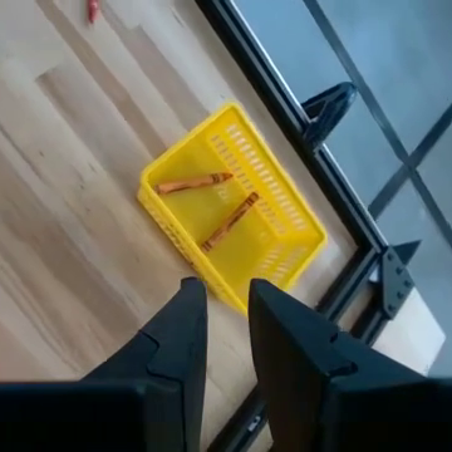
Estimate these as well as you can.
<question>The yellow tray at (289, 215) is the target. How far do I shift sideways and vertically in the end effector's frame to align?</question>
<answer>You'd move 3.0 inches to the right and 2.7 inches down.</answer>
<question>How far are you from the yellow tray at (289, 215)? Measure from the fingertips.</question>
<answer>It's 11.1 inches.</answer>
